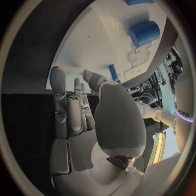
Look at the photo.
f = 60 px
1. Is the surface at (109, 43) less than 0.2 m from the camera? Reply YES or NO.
YES
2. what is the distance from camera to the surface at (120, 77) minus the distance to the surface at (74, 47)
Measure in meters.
0.181
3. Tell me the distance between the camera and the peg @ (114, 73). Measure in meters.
0.136
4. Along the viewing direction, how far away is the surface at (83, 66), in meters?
0.135
